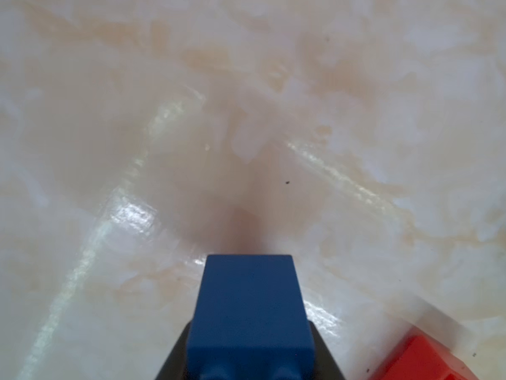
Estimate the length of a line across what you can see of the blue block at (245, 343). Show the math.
True size ≈ 3.1 cm
Endpoints: (187, 343), (313, 343)
Apparent size = 313 − 187 = 126 px
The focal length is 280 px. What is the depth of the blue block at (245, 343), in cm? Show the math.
Depth = focal length × true size ÷ apparent size = 280 × 3.1 ÷ 126 = 6.9 cm
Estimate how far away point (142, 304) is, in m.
0.129
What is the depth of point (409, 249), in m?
0.132
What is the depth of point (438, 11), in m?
0.109
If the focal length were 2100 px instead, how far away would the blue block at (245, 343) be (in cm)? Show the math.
Depth = focal length × true size ÷ apparent size = 2100 × 3.1 ÷ 126 = 51.7 cm
